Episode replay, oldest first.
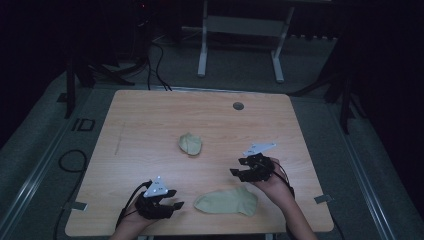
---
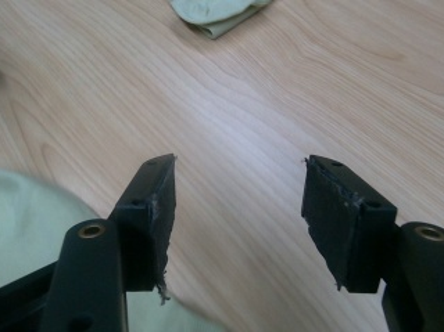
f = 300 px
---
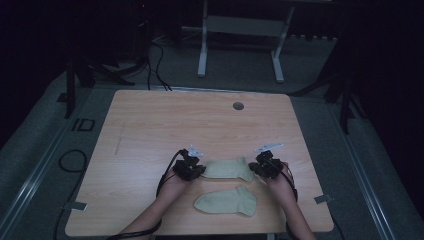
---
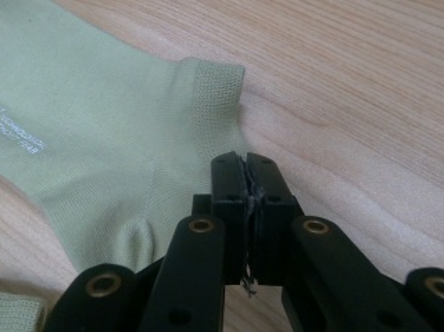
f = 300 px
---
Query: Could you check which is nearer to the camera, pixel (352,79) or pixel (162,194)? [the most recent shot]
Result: Pretty sure it's pixel (162,194).
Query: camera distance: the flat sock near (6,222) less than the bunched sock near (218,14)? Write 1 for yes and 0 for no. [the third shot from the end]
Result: 1
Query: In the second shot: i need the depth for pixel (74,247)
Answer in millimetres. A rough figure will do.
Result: Maybe 63 mm.
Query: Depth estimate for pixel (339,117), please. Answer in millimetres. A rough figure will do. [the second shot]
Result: The camera is 197 mm from pixel (339,117).
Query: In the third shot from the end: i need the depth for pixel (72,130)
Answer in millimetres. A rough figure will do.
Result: About 198 mm.
